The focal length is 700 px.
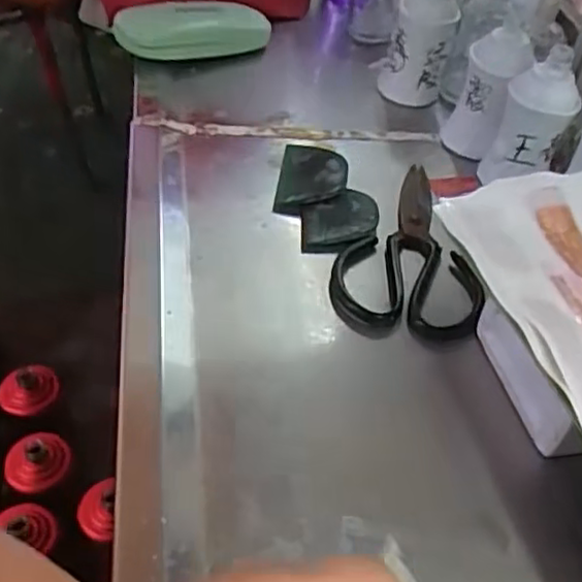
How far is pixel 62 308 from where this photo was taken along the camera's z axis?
1.277 meters

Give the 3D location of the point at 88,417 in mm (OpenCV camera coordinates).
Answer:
(-292, 182, 1001)

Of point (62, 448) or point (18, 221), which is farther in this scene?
point (18, 221)

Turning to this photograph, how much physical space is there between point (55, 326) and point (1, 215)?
0.520m

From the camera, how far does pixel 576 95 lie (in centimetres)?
54.4

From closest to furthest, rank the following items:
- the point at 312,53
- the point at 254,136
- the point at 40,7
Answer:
the point at 254,136, the point at 312,53, the point at 40,7

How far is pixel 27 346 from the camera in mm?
1179

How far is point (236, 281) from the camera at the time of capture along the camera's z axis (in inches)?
19.04

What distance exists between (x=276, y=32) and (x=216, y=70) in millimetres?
110

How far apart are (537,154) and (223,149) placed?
0.850 feet

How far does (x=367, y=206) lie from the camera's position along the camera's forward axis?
0.548 meters

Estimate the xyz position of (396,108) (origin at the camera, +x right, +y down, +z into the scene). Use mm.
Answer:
(101, -174, 673)

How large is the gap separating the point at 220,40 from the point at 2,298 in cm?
82.3

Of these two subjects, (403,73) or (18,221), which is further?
(18,221)

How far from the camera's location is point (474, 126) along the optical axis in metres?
0.608

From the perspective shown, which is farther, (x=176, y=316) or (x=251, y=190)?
(x=251, y=190)

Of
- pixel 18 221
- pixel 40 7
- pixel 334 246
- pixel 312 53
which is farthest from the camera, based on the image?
pixel 18 221

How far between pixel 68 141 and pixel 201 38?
42.80 inches

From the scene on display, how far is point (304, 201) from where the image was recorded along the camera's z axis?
54.2 cm

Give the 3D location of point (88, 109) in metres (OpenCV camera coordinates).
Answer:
(-0.509, -0.454, 1.773)

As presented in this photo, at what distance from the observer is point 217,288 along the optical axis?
1.564ft

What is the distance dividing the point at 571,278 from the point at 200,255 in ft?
0.812

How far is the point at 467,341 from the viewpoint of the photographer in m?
0.465
